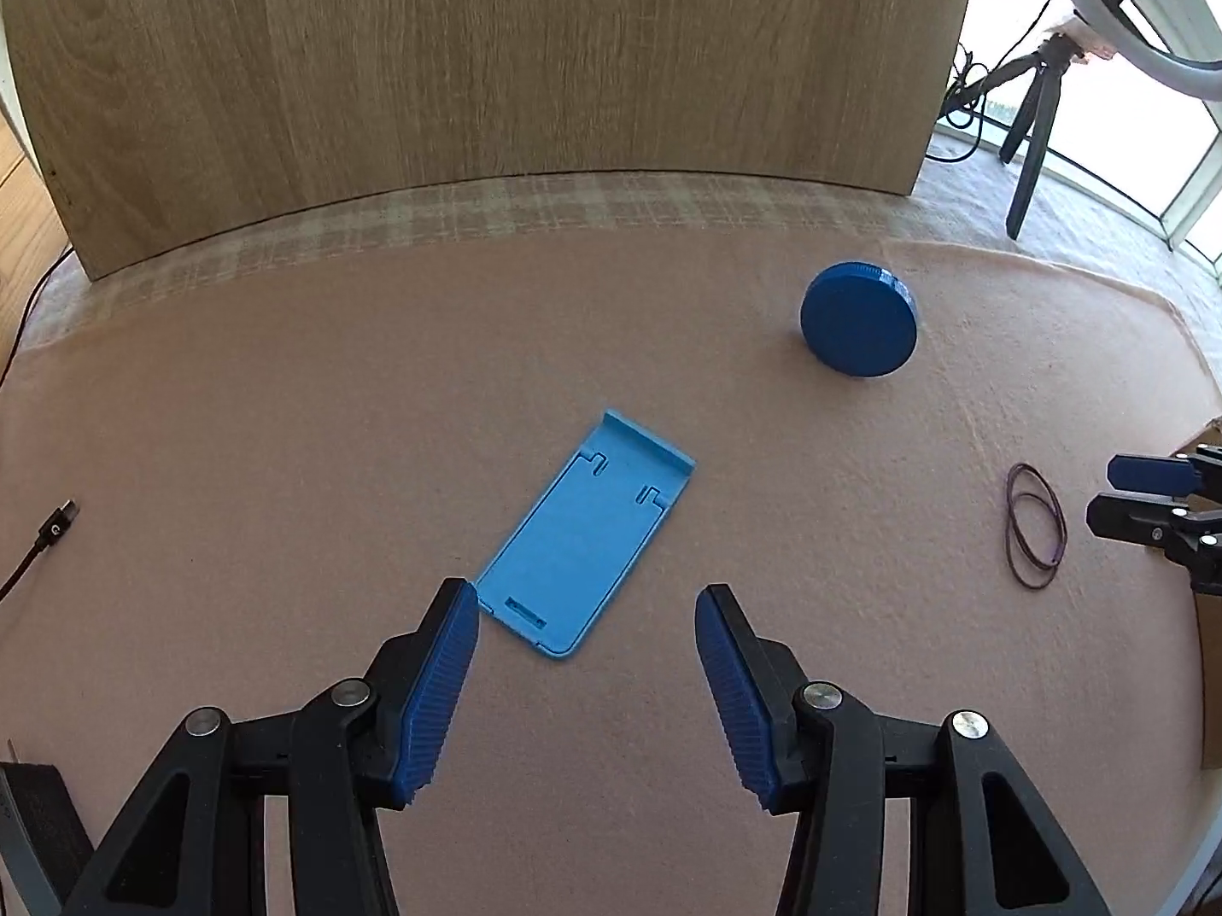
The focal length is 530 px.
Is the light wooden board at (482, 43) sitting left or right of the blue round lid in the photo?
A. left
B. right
A
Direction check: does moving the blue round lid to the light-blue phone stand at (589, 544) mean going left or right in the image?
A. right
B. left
B
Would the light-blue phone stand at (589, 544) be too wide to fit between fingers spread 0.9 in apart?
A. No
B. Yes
B
